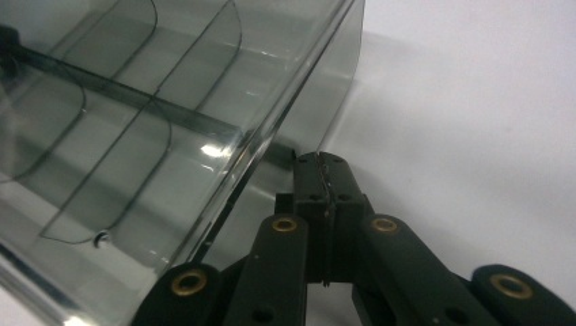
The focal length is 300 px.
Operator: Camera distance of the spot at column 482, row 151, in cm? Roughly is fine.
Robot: approximately 11 centimetres
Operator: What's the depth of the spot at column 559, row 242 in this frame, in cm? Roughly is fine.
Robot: approximately 9 centimetres
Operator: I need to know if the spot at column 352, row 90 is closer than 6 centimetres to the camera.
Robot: no
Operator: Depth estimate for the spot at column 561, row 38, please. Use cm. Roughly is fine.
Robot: approximately 13 centimetres
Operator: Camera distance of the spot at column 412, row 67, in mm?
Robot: approximately 132 millimetres
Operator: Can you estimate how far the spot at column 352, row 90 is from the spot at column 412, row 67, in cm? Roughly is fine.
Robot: approximately 3 centimetres
